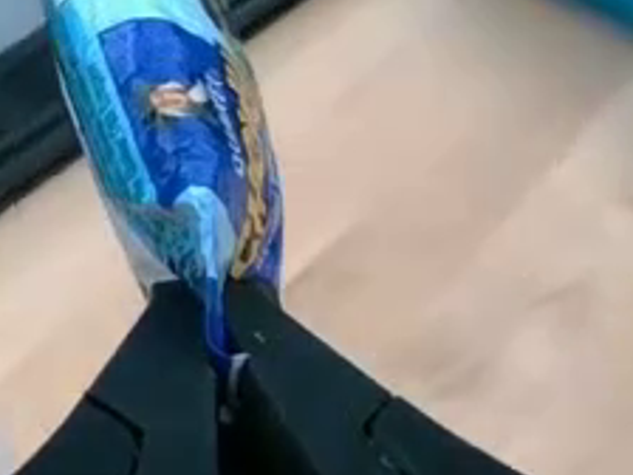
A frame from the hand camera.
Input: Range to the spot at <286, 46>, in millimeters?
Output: Approximately 487 mm.
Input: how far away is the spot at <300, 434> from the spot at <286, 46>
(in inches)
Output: Approximately 17.0 in.
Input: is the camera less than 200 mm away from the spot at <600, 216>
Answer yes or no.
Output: No.
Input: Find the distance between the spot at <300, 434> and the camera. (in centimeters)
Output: Approximately 7.2 cm.
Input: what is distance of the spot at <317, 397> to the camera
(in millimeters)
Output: Approximately 78 mm.
